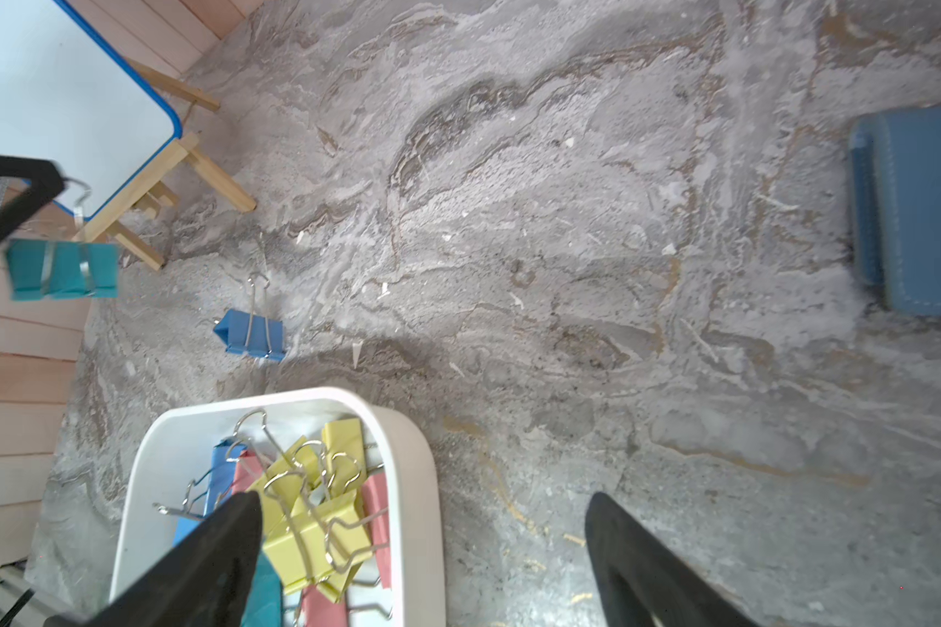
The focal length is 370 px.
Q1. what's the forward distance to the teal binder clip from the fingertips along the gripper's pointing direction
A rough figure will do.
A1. Approximately 6 in

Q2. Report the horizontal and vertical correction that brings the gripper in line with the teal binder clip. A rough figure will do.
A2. Left: 9 in / up: 0 in

